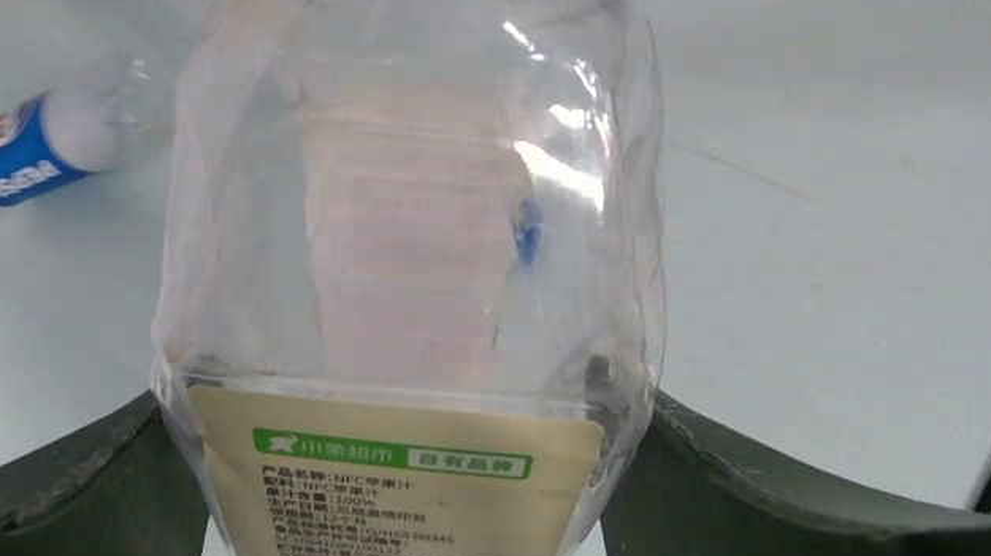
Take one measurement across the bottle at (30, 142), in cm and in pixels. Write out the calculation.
Real size ≈ 5.3 cm
Opposite edges: (12, 109), (55, 187)
Size in the image = sqrt((55 - 12)^2 + (187 - 109)^2) = 89 px
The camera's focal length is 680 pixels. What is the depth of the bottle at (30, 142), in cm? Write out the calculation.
Distance = focal length * real size / size in the image = 680 * 5.3 / 89 = 40.5 cm
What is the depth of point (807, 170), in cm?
30.5
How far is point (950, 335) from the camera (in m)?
0.271
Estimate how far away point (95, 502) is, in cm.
8.1
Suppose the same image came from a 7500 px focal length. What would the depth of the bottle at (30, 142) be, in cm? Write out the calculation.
Distance = focal length * real size / size in the image = 7500 * 5.3 / 89 = 446.6 cm
